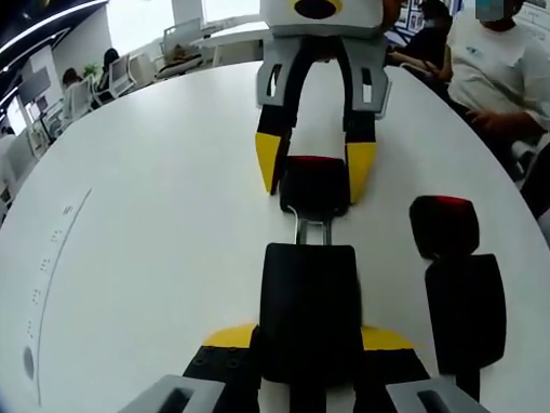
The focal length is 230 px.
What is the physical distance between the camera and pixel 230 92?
37.1cm

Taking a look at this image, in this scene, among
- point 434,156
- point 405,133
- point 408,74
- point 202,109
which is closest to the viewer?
point 434,156

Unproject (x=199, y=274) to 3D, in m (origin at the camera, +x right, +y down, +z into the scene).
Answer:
(-0.054, 0.047, 0.151)

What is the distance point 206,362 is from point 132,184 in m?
0.227

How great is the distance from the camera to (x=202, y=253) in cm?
16.2

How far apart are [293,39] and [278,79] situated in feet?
0.122

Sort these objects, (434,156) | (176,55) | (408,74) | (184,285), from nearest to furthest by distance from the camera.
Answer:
1. (184,285)
2. (434,156)
3. (408,74)
4. (176,55)

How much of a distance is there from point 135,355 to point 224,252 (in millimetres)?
104

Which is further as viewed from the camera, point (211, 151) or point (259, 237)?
point (211, 151)

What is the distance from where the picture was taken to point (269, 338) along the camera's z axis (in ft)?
0.301

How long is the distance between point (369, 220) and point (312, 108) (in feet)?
0.646

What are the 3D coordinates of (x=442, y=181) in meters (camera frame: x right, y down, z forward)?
(0.169, -0.029, 0.187)

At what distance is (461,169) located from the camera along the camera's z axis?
19.8cm

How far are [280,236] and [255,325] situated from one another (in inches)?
2.95

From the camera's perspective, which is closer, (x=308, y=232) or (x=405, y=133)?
(x=308, y=232)

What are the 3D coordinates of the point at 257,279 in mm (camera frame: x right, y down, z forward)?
(-12, 48, 145)

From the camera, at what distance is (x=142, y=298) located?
14.0 cm

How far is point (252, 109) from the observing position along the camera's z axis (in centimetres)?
30.7

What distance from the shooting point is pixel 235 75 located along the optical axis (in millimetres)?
453

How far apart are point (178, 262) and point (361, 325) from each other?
134 mm

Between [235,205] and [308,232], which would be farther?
[235,205]

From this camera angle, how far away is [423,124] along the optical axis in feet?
0.858

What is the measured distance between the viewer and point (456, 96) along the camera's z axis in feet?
2.136
